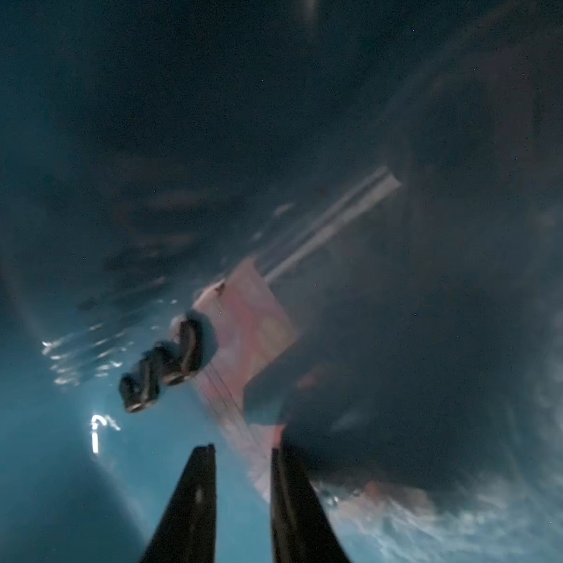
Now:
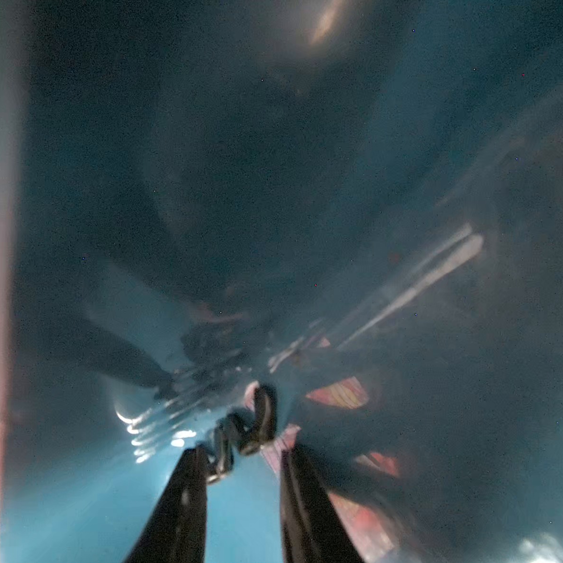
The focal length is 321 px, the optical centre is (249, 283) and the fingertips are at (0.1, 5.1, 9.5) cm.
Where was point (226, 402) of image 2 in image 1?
[151, 335]
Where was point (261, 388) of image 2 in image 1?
[186, 322]
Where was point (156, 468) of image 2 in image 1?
[81, 400]
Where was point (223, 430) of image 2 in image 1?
[148, 362]
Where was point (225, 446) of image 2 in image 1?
[150, 376]
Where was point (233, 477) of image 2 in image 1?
[157, 406]
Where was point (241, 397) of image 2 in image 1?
[166, 331]
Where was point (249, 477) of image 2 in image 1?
[175, 406]
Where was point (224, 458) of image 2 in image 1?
[148, 387]
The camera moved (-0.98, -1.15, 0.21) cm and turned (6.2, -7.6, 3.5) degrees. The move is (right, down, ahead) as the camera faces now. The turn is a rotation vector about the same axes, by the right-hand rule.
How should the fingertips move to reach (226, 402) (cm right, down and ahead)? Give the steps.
In image 1: (151, 335)
Lens distortion: small, but non-square pixels can throw off triangulation
Depth ≈ 10.9 cm
Right of the camera ≈ -0.8 cm
Down from the camera ≈ 3.8 cm
From the fingertips = (right, down, depth) − fingertips = (-0.8, 3.8, 10.9) − (0.1, 5.1, 9.5) = (-0.9, -1.3, 1.4) cm
Would closing now pinch that exact spot? no
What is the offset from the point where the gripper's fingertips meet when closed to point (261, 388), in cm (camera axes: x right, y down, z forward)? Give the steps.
In image 1: (186, 322)
Lens distortion: small, but non-square pixels can throw off triangulation
Depth ≈ 10.2 cm
Right of the camera ≈ 0.4 cm
Down from the camera ≈ 3.1 cm
From the fingertips = (right, down, depth) − fingertips = (0.4, 3.1, 10.2) − (0.1, 5.1, 9.5) = (0.3, -2.0, 0.7) cm
Would closing now pinch that exact spot? maybe
